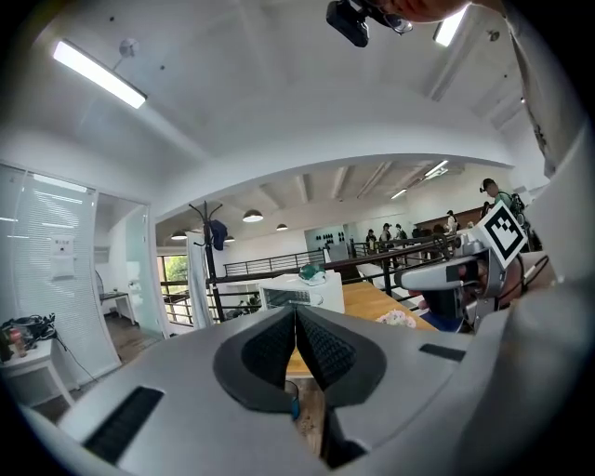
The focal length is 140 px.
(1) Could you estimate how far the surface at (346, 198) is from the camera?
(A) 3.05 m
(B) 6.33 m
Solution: (B) 6.33 m
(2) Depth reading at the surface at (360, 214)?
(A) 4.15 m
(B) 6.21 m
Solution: (B) 6.21 m
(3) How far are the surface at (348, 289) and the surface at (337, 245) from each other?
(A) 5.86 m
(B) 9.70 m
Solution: (A) 5.86 m
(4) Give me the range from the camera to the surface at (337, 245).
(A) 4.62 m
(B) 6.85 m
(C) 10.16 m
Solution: (B) 6.85 m
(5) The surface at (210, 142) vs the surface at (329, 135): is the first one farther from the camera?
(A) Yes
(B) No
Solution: (A) Yes
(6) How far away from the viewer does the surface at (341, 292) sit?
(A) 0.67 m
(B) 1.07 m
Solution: (A) 0.67 m
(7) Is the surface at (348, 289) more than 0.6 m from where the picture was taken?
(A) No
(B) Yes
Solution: (B) Yes
